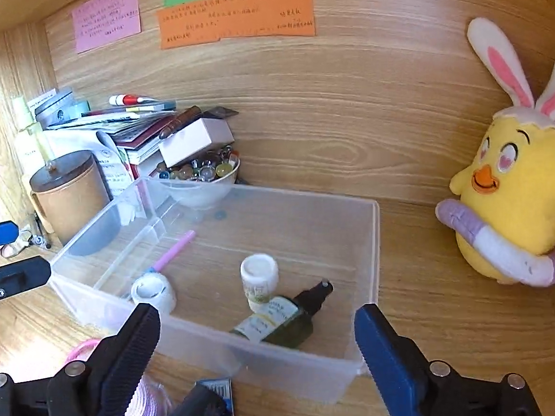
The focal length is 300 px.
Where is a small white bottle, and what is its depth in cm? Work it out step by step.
Position in the image: (259, 278)
Edges: (243, 285), (277, 278)
Size in pixels = sqrt((277 - 243)**2 + (285 - 278)**2) = 35 px
True size ~ 2.7 cm
Depth = focal length * true size / size in pixels = 300 * 2.7 / 35 = 23.1 cm
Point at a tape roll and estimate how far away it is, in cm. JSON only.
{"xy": [151, 291], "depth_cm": 25.5}
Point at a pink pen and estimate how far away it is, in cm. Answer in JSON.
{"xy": [175, 249], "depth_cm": 32.0}
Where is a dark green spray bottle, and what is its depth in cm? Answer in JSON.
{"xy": [285, 318], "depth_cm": 19.9}
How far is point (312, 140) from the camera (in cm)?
36.0
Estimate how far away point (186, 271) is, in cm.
30.4
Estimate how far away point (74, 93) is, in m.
0.420
